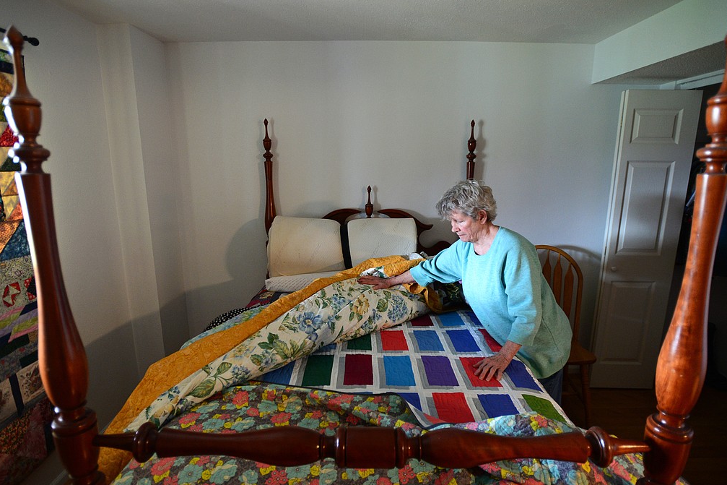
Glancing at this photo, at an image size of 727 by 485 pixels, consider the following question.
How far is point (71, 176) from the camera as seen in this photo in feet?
6.89

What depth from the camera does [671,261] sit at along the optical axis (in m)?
2.71

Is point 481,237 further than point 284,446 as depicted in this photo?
Yes

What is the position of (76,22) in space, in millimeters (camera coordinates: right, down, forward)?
(-1467, -1125, 2202)

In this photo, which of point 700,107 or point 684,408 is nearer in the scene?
point 684,408

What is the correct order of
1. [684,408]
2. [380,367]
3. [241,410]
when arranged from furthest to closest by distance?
[380,367] → [241,410] → [684,408]

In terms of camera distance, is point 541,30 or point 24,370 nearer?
point 24,370

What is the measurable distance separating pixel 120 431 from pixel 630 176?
297cm

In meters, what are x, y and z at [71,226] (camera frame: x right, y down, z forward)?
(-1.45, -0.08, 2.10)

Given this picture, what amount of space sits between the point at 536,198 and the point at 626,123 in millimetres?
678

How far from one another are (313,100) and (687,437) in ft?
8.58

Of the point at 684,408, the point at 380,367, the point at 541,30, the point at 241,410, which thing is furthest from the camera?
the point at 541,30

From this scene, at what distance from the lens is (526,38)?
265cm

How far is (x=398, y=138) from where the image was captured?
2.86m

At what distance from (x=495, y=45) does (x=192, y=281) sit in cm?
263

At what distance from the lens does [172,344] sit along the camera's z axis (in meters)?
2.80

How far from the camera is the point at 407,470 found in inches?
37.6

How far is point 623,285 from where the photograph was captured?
277cm

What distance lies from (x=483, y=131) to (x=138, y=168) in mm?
2184

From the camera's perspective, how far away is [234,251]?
299cm

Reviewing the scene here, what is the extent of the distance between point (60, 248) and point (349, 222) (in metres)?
1.55

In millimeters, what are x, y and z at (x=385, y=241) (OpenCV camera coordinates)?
(143, -2, 2649)

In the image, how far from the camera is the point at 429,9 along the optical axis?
2.16m
